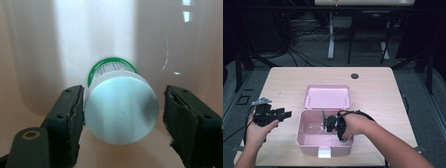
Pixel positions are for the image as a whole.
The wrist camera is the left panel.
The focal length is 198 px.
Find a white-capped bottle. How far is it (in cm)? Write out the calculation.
Position in the image: (121, 111)
Endpoints: (87, 97), (158, 107)
Apparent size = √((158 − 87)² + (107 − 97)²) = 72 px
True size ≈ 3.0 cm
Distance from the camera = focal length × true size ÷ apparent size = 198 × 3.0 ÷ 72 = 8.2 cm
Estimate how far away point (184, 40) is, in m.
0.146
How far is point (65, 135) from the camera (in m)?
0.071
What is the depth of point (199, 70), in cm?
15.5
